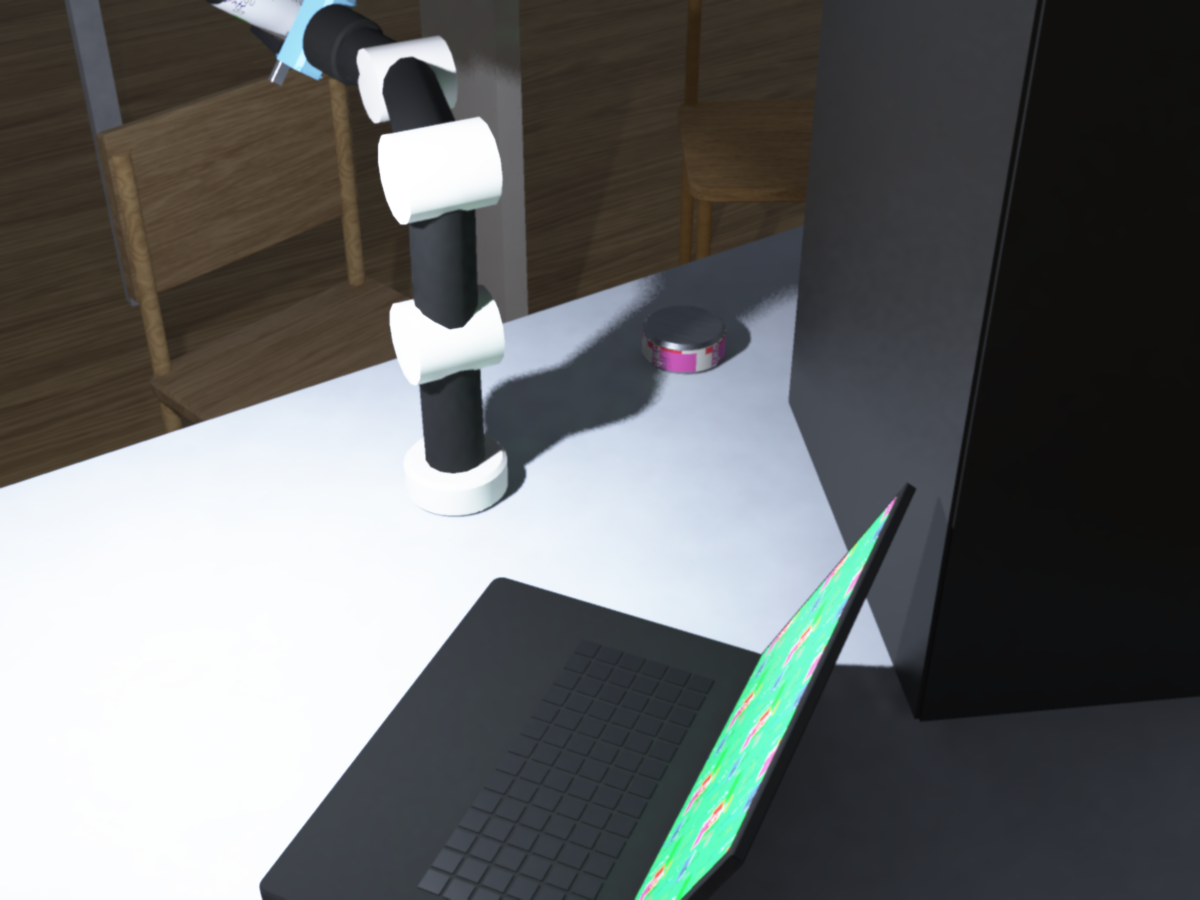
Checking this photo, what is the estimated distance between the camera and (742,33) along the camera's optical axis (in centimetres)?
475.7

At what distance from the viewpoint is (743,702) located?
1.119m

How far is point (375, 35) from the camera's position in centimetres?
147.8

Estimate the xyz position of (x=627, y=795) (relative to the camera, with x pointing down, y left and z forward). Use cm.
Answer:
(24.4, -1.9, 108.5)

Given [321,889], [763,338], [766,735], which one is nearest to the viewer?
[766,735]

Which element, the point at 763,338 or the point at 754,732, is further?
the point at 763,338

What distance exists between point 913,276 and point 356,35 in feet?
2.168

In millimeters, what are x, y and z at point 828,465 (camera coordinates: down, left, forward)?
(14, -204, 1370)

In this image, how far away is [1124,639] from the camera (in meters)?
1.136

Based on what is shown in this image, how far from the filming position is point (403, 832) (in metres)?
1.059

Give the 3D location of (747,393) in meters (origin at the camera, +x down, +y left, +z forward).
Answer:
(-0.056, -0.146, 1.523)

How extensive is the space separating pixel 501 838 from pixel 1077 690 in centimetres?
45.0

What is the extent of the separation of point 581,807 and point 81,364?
2429mm

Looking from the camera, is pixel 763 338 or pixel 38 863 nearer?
pixel 38 863

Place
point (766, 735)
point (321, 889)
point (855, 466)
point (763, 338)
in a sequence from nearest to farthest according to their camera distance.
point (766, 735) < point (321, 889) < point (855, 466) < point (763, 338)

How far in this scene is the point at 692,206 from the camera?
10.840 feet

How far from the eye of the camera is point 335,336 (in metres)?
2.429

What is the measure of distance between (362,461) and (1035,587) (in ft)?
2.081

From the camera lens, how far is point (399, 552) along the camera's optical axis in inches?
52.07

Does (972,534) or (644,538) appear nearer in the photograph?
(972,534)

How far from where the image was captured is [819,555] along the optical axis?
1.320 meters

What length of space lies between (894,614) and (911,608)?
0.154 ft

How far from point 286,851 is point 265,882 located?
28 mm
